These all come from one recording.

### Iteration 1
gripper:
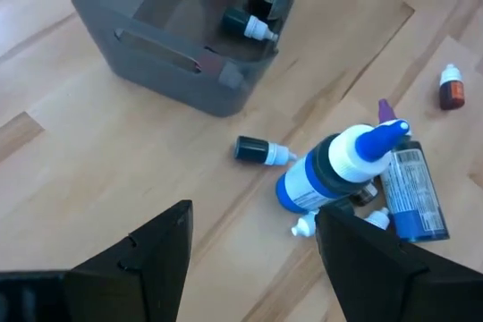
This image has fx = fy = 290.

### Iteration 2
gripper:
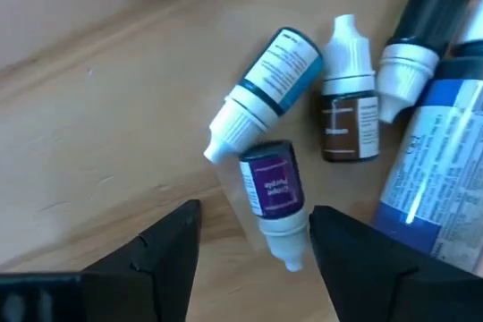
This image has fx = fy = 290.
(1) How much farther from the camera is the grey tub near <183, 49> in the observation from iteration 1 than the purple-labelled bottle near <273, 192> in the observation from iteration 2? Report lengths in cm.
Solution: 7.4 centimeters
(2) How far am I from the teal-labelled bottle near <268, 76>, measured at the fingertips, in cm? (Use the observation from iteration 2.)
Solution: 5.0 centimeters
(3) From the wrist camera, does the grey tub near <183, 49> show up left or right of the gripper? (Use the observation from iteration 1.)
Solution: left
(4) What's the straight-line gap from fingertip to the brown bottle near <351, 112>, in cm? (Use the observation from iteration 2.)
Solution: 5.0 centimeters
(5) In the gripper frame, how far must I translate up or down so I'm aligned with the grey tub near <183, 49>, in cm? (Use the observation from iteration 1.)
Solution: up: 6.1 centimeters
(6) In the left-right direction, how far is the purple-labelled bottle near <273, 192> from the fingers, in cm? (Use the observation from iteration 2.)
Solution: right: 0.4 centimeters
